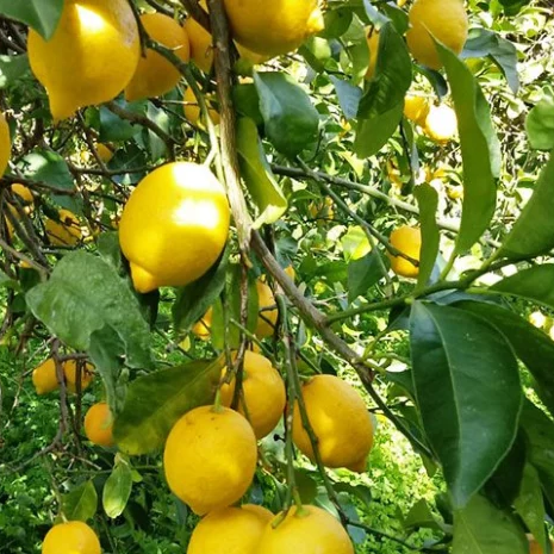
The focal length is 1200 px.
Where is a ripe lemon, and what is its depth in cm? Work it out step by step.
Pixel: (174, 225)
Edges: (144, 292), (200, 166)
Apparent size = √((200 - 144)² + (292 - 166)²) = 138 px
Actual size ≈ 8.4 cm
Depth = focal length · actual size / apparent size = 1200 · 8.4 / 138 = 73.0 cm
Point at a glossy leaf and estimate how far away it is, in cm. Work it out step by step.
Pixel: (465, 394)
Edges: (448, 306), (479, 487)
Apparent size = √((479 - 448)² + (487 - 306)²) = 184 px
Actual size ≈ 9.7 cm
Depth = focal length · actual size / apparent size = 1200 · 9.7 / 184 = 63.3 cm
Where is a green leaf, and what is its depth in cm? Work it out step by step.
Pixel: (473, 150)
Edges: (447, 48), (480, 236)
Apparent size = √((480 - 447)² + (236 - 48)²) = 191 px
Actual size ≈ 10.9 cm
Depth = focal length · actual size / apparent size = 1200 · 10.9 / 191 = 68.5 cm
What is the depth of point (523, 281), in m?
0.691
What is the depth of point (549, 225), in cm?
65.5
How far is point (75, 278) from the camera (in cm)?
71.4
